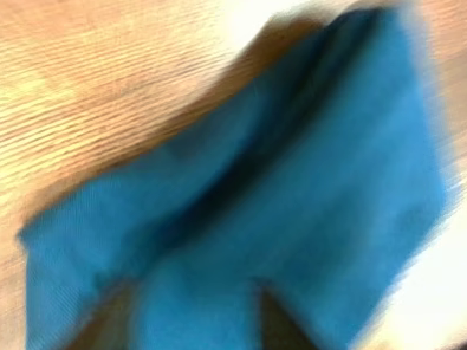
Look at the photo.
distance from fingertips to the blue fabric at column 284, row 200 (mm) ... 119
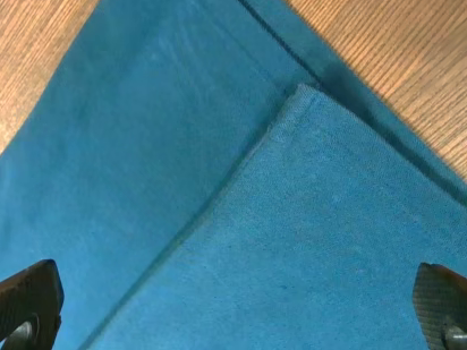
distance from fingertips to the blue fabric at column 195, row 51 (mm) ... 172
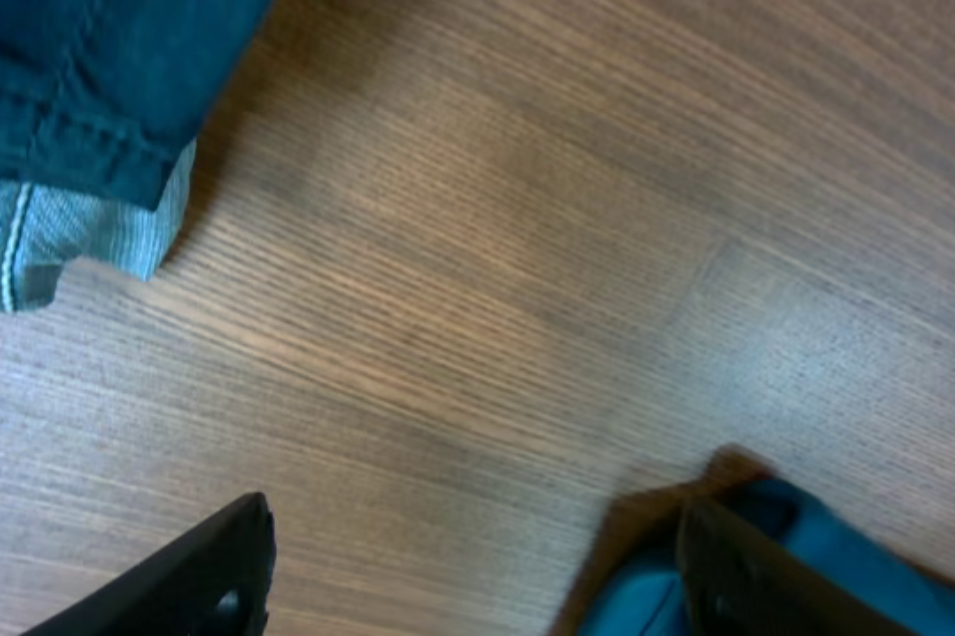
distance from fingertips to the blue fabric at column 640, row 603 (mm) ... 159
